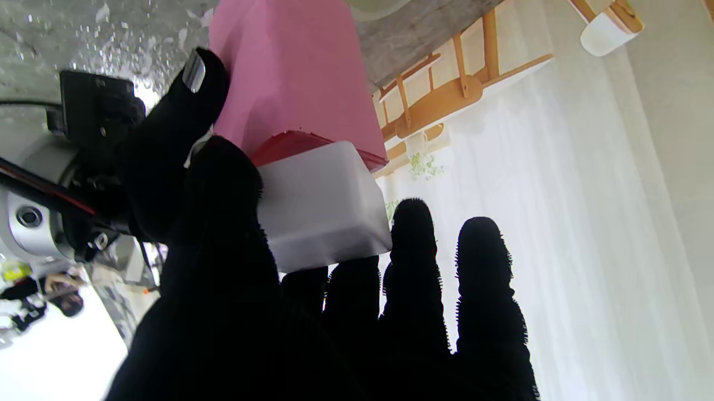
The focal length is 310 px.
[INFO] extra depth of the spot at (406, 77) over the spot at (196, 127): 430 mm
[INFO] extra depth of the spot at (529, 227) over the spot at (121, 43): 96 mm
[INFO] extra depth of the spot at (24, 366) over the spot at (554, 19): 1572 mm
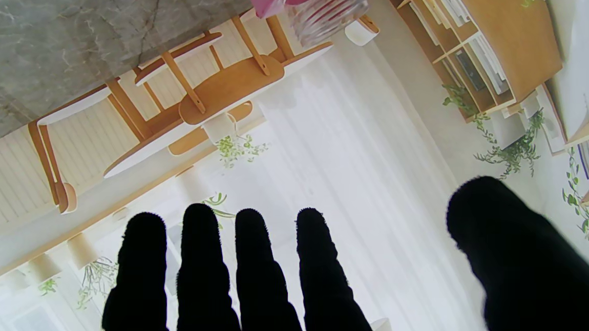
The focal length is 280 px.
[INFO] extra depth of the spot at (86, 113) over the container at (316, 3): 267 mm
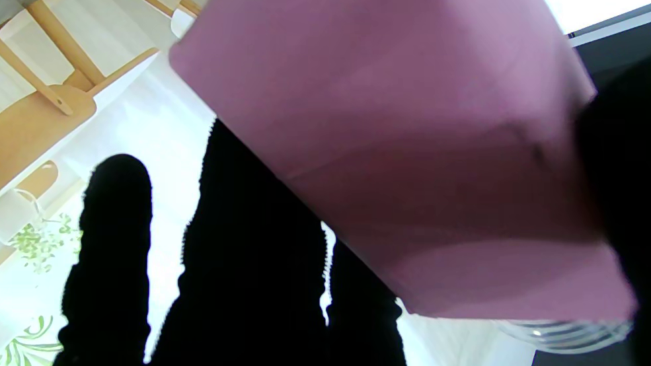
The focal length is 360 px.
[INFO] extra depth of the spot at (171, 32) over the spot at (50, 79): 64 mm
